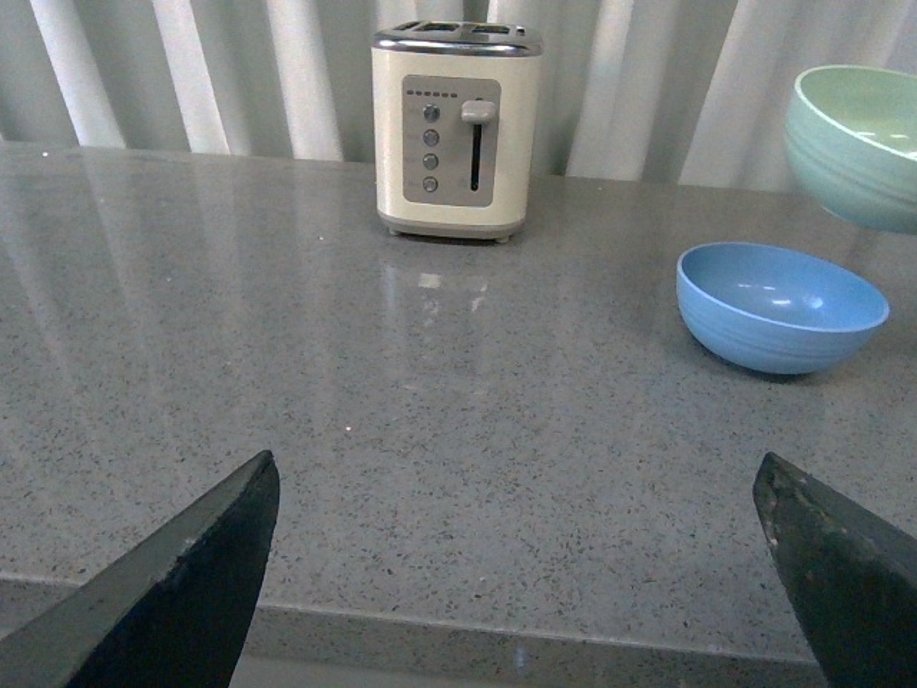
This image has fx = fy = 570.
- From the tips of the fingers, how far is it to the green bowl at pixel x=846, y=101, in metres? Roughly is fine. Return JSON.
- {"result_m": 0.43}
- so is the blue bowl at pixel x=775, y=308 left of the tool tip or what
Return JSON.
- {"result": false}
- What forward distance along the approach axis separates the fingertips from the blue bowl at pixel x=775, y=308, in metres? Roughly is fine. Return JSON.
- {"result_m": 0.33}
